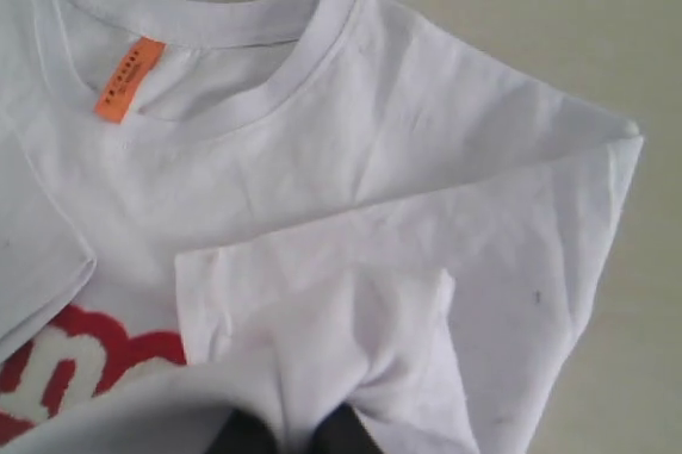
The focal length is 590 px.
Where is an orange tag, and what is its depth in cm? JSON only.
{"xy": [142, 56], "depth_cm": 30.1}
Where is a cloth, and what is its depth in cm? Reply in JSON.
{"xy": [283, 118], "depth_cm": 27.9}
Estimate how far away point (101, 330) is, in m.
0.266
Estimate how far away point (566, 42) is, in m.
0.276
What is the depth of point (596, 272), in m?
0.242
